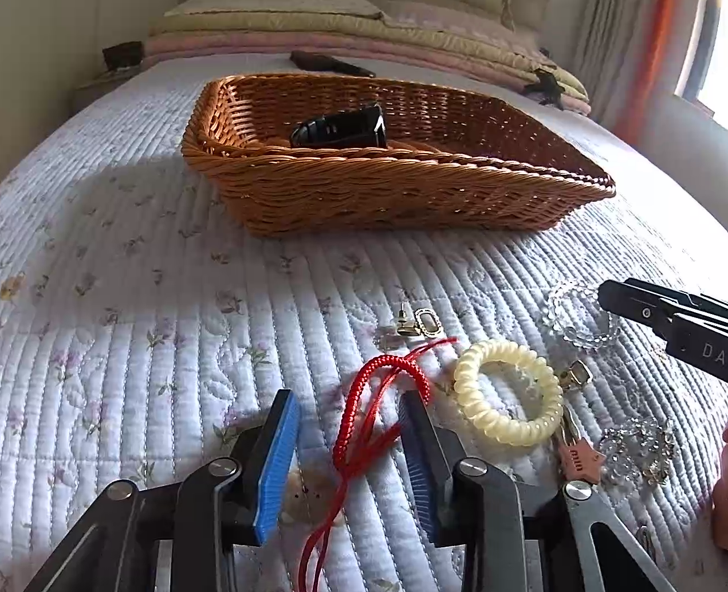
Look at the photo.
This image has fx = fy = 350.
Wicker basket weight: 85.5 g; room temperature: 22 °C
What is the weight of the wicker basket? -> The wicker basket weighs 85.5 g.
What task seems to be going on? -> Picking up small accessories
Say the depth of the quilted bed @ [102, 289]. [centimetres] Roughly is fine. Answer in JSON. -> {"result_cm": 15}
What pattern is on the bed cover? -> The bed cover has small scattered flowers and quilted lines.
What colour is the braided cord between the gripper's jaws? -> The braided cord is red.
